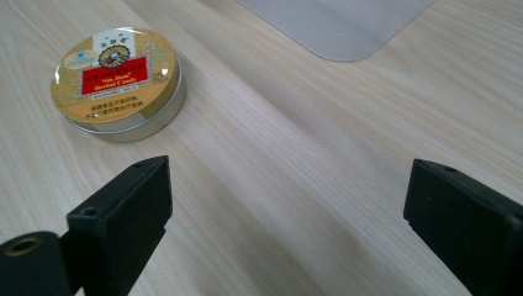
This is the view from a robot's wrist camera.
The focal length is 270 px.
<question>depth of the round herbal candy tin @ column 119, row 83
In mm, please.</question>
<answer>145 millimeters</answer>
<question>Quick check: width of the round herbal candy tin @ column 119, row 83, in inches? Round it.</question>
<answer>3 inches</answer>
